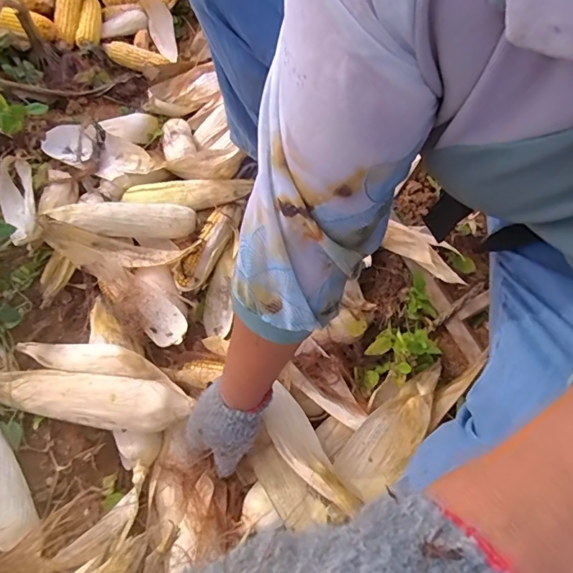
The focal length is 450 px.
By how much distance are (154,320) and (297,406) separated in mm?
251

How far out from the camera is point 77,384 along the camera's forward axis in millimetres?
548

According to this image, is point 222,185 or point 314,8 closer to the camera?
point 314,8

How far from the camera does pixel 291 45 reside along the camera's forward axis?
228 millimetres

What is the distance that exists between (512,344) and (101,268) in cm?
56.9

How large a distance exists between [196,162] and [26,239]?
0.939 ft

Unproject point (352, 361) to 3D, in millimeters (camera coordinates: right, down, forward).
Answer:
(99, 111, 697)

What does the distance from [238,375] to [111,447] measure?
0.272 metres

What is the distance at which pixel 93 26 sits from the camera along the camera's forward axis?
3.353ft

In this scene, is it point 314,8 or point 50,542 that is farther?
point 50,542

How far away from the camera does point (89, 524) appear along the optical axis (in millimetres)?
551

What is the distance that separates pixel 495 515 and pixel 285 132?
0.744 feet

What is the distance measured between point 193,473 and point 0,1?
3.020ft

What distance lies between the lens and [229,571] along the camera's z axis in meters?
0.116

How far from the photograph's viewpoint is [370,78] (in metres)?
0.207

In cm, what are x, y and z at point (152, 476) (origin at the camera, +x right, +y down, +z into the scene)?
(-16.9, 23.6, 57.7)

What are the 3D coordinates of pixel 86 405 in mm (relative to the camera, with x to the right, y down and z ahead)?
(-239, 140, 540)

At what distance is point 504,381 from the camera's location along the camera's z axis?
29.5cm

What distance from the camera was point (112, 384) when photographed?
55.0cm

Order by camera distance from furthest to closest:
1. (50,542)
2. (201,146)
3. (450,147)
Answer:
(201,146) → (50,542) → (450,147)

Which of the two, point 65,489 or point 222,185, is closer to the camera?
point 65,489

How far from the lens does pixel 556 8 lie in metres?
0.144

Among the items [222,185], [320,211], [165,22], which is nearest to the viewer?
[320,211]
